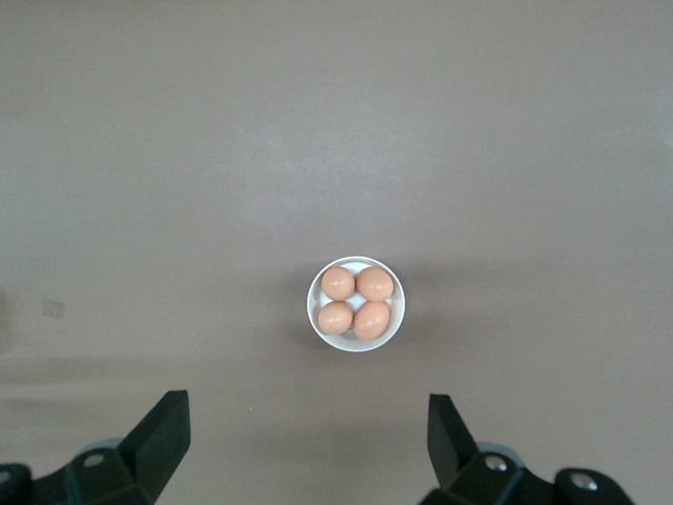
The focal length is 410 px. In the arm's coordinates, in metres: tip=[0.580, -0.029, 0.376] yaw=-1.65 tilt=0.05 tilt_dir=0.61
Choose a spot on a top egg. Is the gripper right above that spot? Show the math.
Top egg: pixel (338, 283)
Where the gripper would land: (336, 282)
Error right in the image: about 0.002 m
Error up in the image: about -0.001 m
Image right, in the arm's axes = (cos(yaw), sin(yaw)) = (cos(-1.65), sin(-1.65)) = (-0.079, -0.997)
Image up, in the arm's axes = (-sin(yaw), cos(yaw)) = (0.997, -0.079)
Move = error right * image right + error up * image up = 0.002 * (-0.079, -0.997) + (-0.001) * (0.997, -0.079) = (-0.001, -0.002) m
Goal = tip + move = (0.580, -0.029) + (-0.001, -0.002) = (0.579, -0.031) m
Length of the move = sqrt((-0.001)^2 + (-0.002)^2) = 0.002 m
Lined up (within 0.02 m)? 0.002 < 0.02, so yes
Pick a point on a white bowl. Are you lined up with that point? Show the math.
White bowl: pixel (349, 342)
Where the gripper would land: (336, 282)
Error right in the image: about 0.015 m
Error up in the image: about -0.078 m
Image right, in the arm's axes = (cos(yaw), sin(yaw)) = (cos(-1.65), sin(-1.65)) = (-0.079, -0.997)
Image up, in the arm's axes = (-sin(yaw), cos(yaw)) = (0.997, -0.079)
Move = error right * image right + error up * image up = 0.015 * (-0.079, -0.997) + (-0.078) * (0.997, -0.079) = (-0.079, -0.009) m
Goal = tip + move = (0.580, -0.029) + (-0.079, -0.009) = (0.501, -0.038) m
Length of the move = sqrt((-0.079)^2 + (-0.009)^2) = 0.080 m
Lined up (within 0.02 m)? 0.080 >= 0.02, so no
